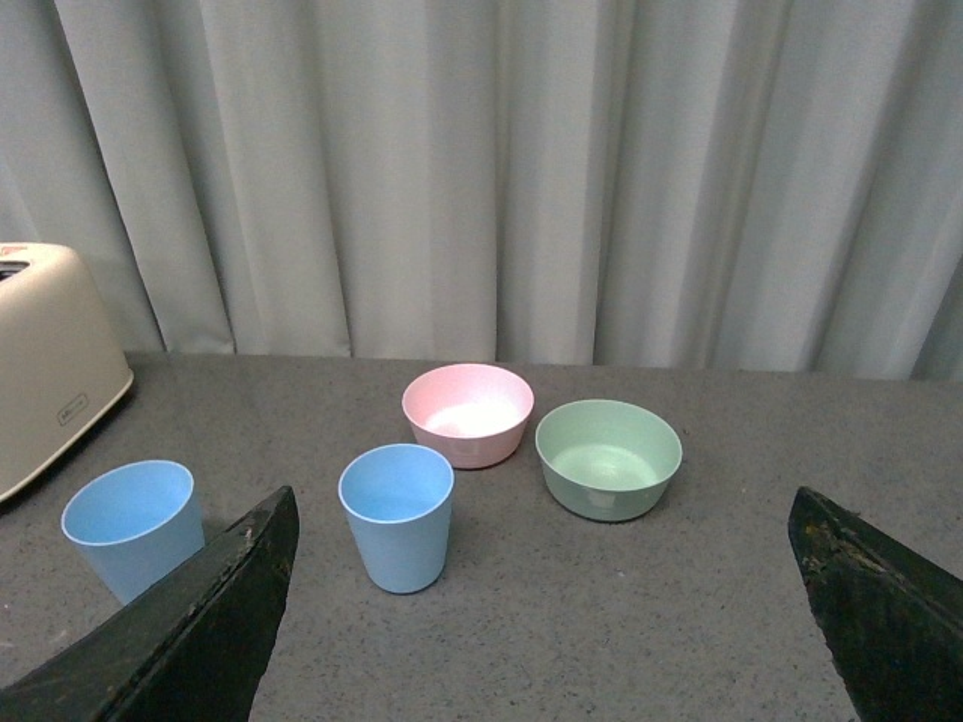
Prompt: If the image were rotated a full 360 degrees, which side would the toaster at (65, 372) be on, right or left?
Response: Left.

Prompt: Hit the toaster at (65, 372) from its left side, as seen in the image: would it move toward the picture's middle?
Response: Yes.

